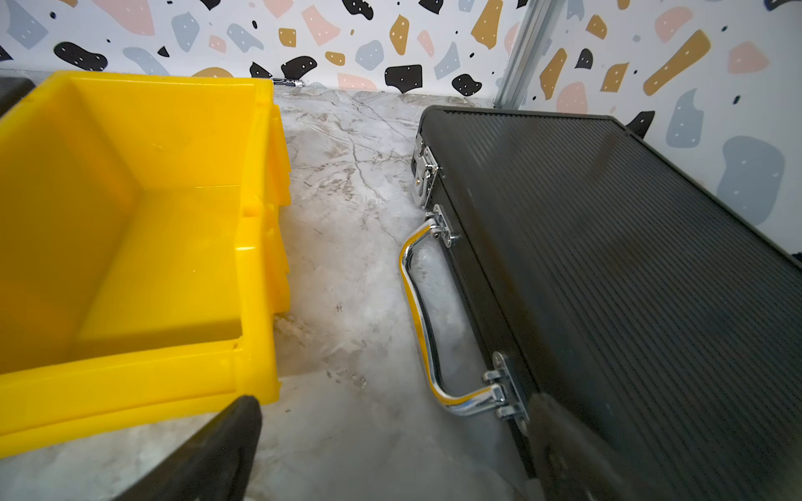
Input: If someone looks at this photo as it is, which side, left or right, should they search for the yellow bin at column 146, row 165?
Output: Left
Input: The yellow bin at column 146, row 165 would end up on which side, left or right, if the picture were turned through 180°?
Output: Right
